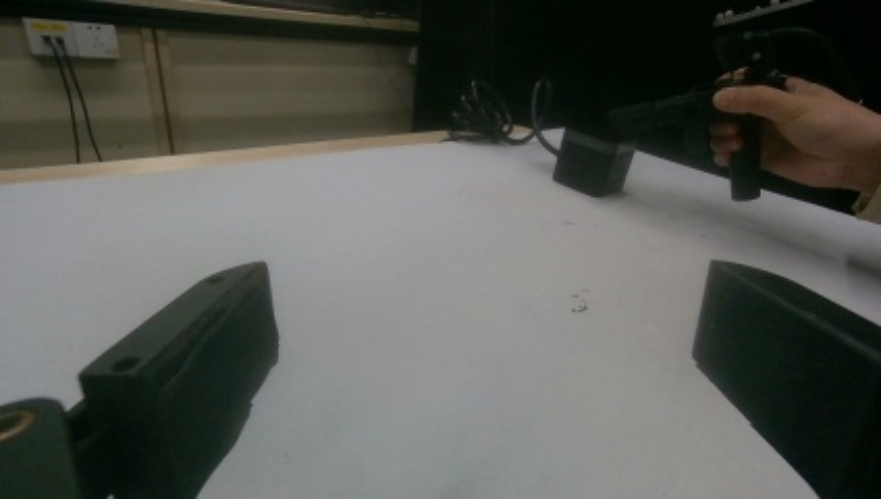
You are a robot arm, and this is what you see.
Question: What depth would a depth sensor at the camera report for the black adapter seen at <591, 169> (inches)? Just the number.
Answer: 17.4

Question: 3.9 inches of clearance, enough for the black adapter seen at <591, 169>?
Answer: yes

